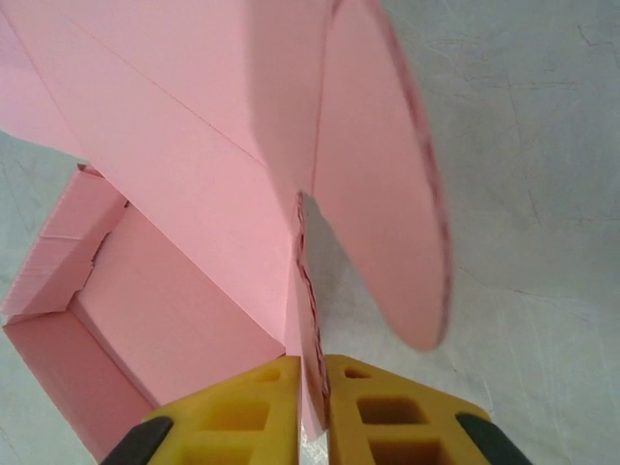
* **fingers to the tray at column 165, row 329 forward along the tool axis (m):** 0.110
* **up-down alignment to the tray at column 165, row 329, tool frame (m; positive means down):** 0.079
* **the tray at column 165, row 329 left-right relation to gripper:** left
